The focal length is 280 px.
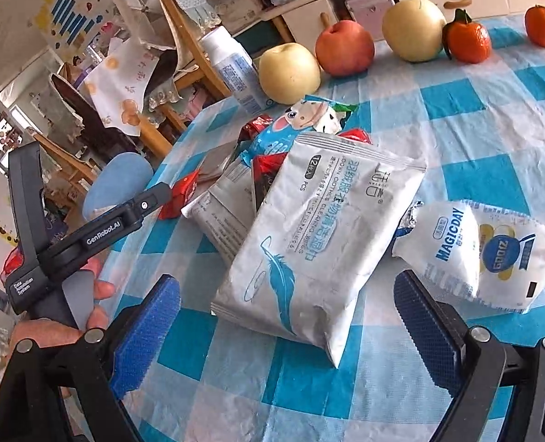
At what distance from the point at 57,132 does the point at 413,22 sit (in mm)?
2021

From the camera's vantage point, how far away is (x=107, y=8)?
1405 millimetres

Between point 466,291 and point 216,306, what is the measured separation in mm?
150

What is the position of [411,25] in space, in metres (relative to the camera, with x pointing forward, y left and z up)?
(0.222, -0.148, 0.208)

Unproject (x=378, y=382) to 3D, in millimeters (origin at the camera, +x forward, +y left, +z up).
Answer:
(125, -55, -87)

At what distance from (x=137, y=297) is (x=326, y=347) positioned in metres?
0.23

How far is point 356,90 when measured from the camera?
0.29 metres

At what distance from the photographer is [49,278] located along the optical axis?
0.15 metres

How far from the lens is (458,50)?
0.21 m

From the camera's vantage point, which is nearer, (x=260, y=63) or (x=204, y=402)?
(x=204, y=402)

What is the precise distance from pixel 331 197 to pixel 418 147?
3.74 inches

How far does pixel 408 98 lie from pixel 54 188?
376.9 cm

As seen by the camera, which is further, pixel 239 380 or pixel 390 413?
pixel 239 380

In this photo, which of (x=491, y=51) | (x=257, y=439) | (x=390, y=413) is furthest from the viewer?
(x=491, y=51)

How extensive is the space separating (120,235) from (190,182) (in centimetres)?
14.2

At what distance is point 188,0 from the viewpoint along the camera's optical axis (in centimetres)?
98.7

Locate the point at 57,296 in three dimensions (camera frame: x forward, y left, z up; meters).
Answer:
(0.164, 0.164, -0.061)

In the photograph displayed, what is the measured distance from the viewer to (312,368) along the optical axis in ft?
0.49

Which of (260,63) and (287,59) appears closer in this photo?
(287,59)

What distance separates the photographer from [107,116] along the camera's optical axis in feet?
3.76

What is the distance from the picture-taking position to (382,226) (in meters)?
0.15

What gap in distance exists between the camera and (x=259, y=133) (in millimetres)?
270

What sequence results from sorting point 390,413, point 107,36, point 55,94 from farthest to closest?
point 107,36 → point 55,94 → point 390,413
